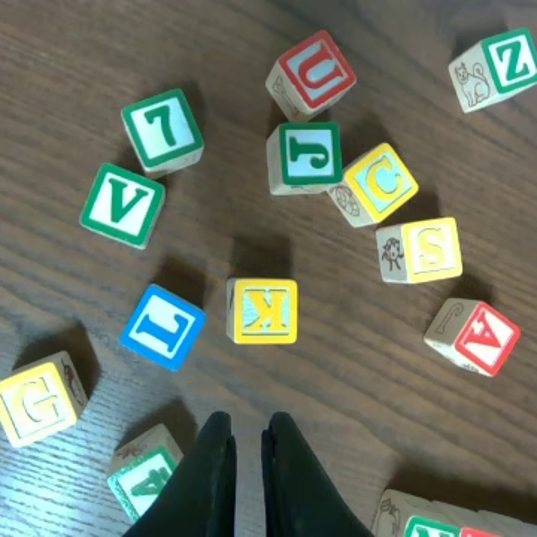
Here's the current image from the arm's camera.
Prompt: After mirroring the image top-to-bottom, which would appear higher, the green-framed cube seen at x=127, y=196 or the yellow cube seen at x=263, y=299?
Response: The yellow cube

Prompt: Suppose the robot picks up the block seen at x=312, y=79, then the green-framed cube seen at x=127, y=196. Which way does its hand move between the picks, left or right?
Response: Left

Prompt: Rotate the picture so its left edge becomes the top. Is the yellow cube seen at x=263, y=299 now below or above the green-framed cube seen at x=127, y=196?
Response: Below

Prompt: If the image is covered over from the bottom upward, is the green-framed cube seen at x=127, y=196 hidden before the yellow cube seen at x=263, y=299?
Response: No

